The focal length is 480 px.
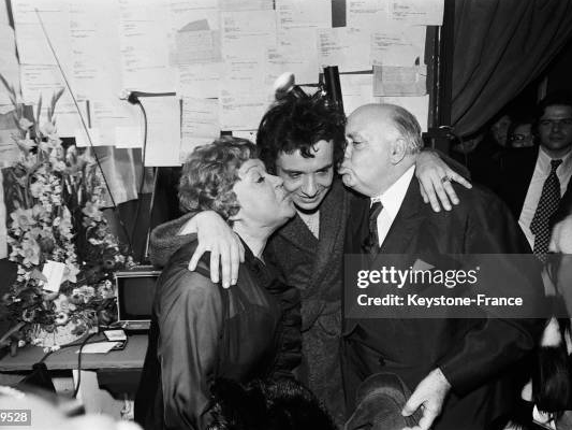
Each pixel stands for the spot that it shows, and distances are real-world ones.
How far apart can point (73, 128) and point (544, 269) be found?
2.06m

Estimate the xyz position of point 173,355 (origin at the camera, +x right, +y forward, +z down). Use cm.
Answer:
(-26, 112, 33)

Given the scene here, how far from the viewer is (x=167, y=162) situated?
222cm

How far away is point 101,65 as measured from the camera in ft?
6.97

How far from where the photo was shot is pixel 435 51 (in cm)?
213

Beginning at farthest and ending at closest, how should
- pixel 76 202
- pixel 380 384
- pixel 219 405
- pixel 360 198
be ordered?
pixel 76 202 > pixel 360 198 > pixel 380 384 > pixel 219 405

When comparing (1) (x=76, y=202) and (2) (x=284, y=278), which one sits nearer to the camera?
(2) (x=284, y=278)

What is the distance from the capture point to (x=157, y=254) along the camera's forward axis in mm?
1449

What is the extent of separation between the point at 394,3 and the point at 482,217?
1.21m

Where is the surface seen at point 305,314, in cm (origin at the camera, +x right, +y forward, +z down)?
(7, 161, 33)

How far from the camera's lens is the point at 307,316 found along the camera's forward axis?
1.60m

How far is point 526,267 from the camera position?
1.25 metres

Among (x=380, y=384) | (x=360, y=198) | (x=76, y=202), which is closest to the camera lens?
(x=380, y=384)

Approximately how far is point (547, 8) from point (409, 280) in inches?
57.6

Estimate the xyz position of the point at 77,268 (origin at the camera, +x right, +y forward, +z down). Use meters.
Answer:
(-0.82, 1.88, 0.21)

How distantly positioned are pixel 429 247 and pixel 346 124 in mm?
463

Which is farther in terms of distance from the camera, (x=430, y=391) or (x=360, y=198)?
(x=360, y=198)

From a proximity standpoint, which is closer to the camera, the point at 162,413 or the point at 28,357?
the point at 162,413

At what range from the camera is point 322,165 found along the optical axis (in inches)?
59.0

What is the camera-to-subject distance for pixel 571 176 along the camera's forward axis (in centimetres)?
236

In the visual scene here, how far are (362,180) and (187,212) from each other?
0.56 meters

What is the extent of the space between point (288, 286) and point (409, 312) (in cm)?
38

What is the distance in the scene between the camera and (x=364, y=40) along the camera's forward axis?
2.10m
